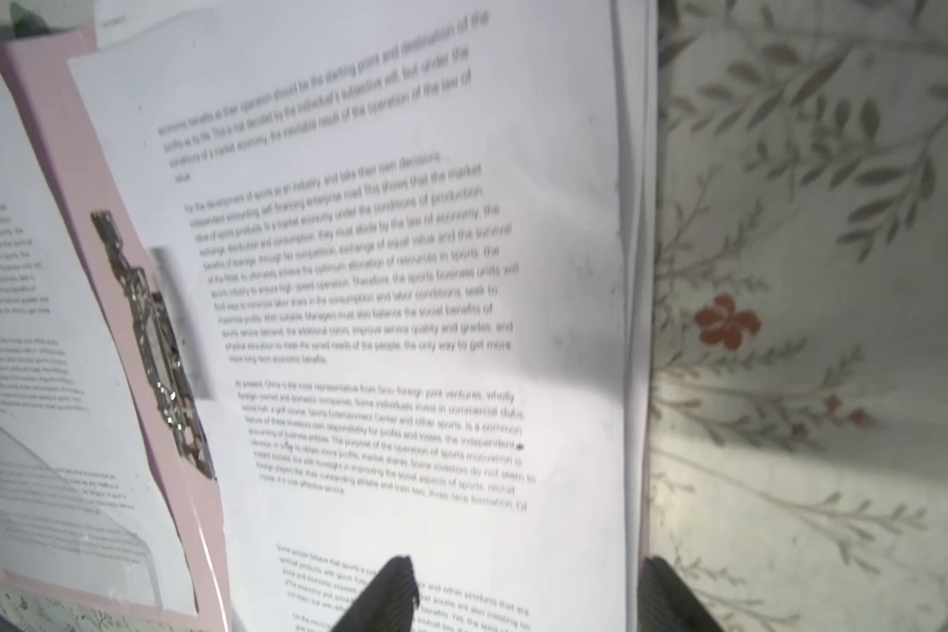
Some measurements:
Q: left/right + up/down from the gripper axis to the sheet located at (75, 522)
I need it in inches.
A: Left: 13.1 inches, down: 6.0 inches
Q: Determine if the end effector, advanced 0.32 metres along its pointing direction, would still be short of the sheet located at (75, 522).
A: No
